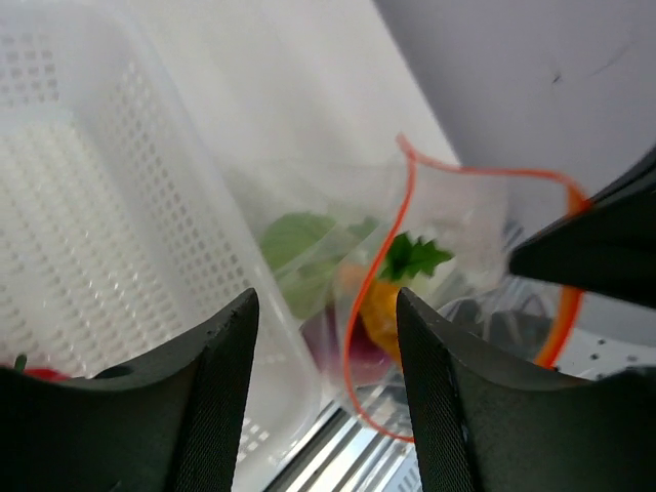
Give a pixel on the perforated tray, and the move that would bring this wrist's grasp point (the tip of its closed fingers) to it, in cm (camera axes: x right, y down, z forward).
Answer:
(101, 205), offset (-18.3, -4.7, 17.8)

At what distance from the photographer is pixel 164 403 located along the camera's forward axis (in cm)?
6.4

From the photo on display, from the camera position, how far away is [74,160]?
12.81 inches

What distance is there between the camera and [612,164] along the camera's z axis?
54.7 centimetres

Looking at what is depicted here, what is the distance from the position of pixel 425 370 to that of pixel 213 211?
0.218 m

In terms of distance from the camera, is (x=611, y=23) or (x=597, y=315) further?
(x=597, y=315)

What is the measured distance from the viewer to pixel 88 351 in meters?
0.303

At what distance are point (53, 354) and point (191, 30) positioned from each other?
0.338m

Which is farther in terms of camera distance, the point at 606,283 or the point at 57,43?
the point at 57,43

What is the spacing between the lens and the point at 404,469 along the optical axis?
0.451m

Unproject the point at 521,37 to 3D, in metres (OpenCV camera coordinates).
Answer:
(0.267, -0.280, 0.543)

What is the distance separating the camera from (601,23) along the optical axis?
1.579 feet

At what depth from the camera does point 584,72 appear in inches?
20.28

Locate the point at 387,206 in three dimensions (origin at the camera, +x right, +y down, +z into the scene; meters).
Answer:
(0.081, -0.047, 0.530)

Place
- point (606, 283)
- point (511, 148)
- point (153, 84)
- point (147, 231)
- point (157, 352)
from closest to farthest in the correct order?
point (157, 352) → point (606, 283) → point (153, 84) → point (147, 231) → point (511, 148)

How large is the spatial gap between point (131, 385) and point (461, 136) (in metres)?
0.690

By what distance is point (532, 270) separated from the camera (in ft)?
0.645

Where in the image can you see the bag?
(461, 220)

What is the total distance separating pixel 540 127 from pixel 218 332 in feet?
2.044
